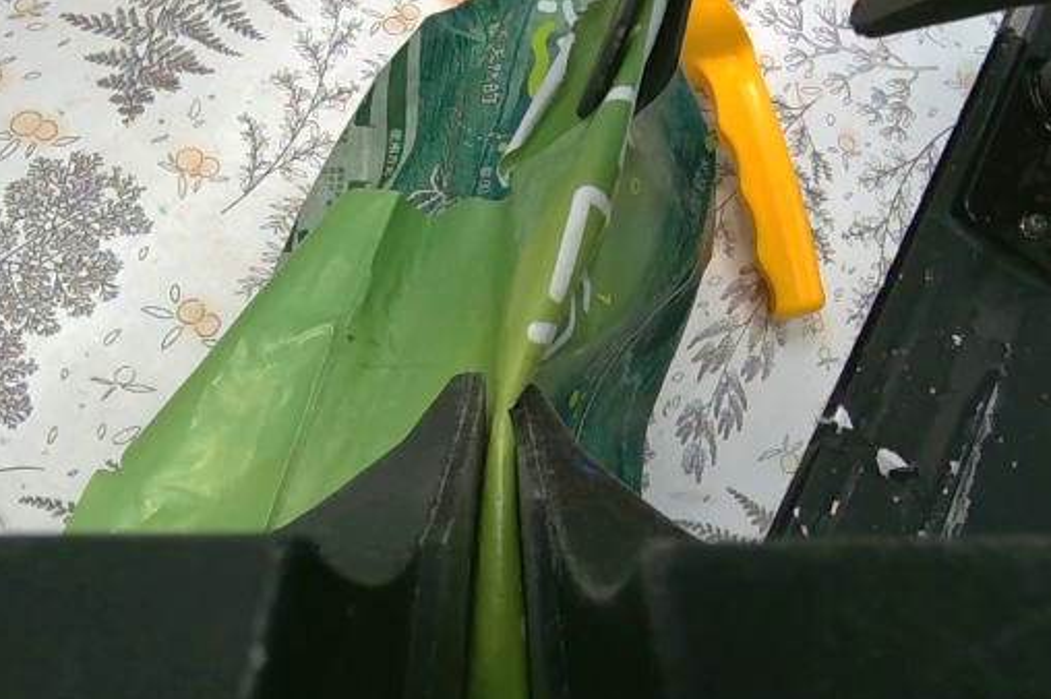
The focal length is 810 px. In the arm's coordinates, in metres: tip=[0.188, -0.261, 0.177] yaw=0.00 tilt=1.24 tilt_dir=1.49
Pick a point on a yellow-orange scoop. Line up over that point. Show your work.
Yellow-orange scoop: at (721, 65)
Going straight down, the gripper lands at: (497, 399)
Error right in the image ≈ 0.120 m
Error up in the image ≈ 0.176 m
Image right, in the arm's axes = (cos(yaw), sin(yaw)) = (cos(0.00), sin(0.00)) = (1.000, 0.000)
Image up, in the arm's axes = (-sin(yaw), cos(yaw)) = (0.000, 1.000)
Move = error right * image right + error up * image up = 0.120 * (1.000, 0.000) + 0.176 * (0.000, 1.000) = (0.120, 0.176) m
New position = tip + move = (0.188, -0.261) + (0.120, 0.176) = (0.308, -0.085) m
Distance to move = sqrt(0.120^2 + 0.176^2) = 0.213 m
Already lined up (within 0.02 m)? 0.213 >= 0.02, so no
